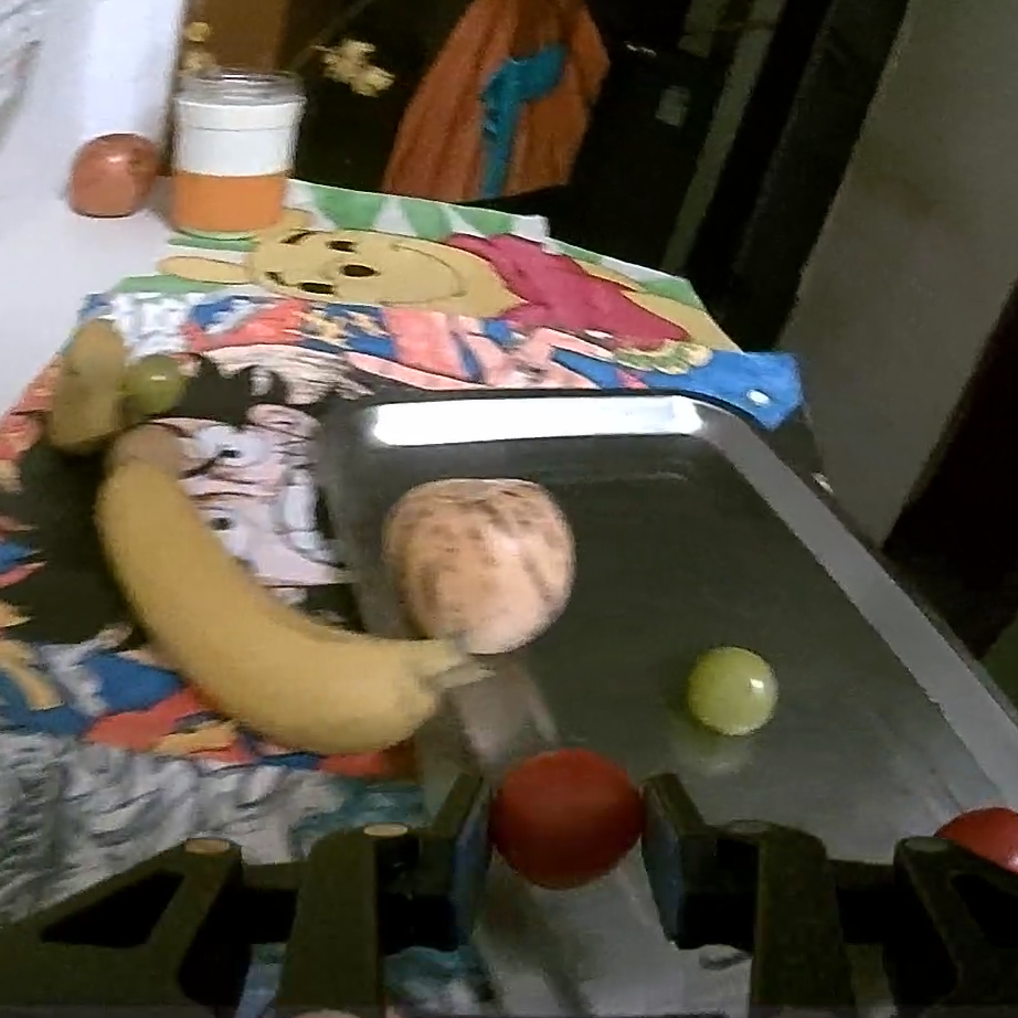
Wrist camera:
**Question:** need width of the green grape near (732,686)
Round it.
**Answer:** 0.03 metres

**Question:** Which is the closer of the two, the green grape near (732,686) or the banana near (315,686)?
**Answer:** The banana

